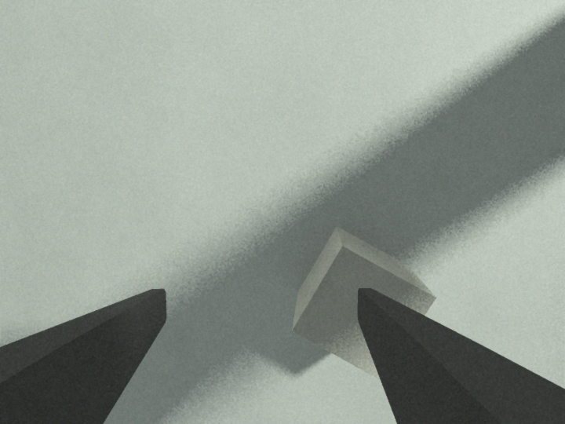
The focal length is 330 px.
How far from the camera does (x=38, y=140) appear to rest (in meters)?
0.214

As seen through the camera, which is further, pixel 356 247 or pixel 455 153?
pixel 455 153

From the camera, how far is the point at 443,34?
0.180 metres

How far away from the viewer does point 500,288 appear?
0.644 feet

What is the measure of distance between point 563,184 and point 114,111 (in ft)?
0.870

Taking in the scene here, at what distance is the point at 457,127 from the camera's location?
18.6 cm

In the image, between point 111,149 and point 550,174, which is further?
point 111,149

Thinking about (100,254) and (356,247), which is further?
(100,254)

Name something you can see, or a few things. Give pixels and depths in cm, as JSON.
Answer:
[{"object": "block", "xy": [338, 296], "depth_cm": 15.7}]

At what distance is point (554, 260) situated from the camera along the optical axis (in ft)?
0.626

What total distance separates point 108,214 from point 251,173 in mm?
99

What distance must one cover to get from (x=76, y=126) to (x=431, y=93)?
21.5 centimetres

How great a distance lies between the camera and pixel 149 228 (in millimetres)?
214

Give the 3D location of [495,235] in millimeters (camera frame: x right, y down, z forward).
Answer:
(124, 14, 192)

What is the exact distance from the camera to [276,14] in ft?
0.615

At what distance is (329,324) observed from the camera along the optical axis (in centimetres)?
15.9

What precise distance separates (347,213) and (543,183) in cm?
10.9

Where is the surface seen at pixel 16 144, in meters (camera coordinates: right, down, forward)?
(-0.173, -0.044, 0.216)
